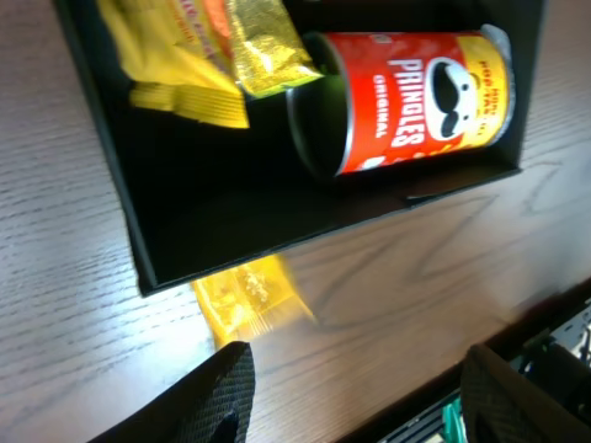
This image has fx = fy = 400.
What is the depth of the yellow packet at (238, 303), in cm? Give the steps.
Actual size ≈ 5.9 cm
Endpoints: (205, 316), (292, 282)
Size in pixels = √((292 - 205)² + (316 - 282)²) = 93 px
Distance = focal length · actual size / size in pixels = 400 · 5.9 / 93 = 25.4 cm
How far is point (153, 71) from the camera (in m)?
0.160
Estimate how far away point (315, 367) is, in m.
0.325
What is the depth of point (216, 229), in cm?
17.6
